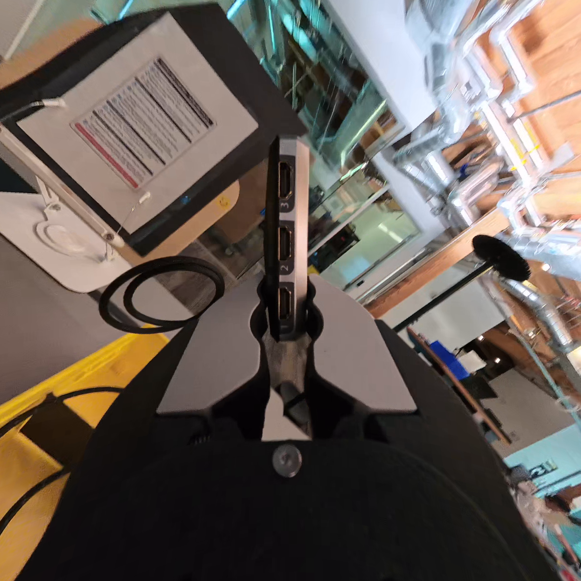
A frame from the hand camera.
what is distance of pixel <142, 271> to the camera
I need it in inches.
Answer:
8.2
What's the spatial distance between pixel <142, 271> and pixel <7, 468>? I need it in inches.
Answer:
10.0
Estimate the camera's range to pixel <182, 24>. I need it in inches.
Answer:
15.1
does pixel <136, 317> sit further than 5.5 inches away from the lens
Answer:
Yep.
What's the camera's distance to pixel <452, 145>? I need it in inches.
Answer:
135.2
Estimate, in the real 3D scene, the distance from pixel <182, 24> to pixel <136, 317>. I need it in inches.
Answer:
18.3
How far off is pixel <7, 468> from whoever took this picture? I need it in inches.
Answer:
9.6
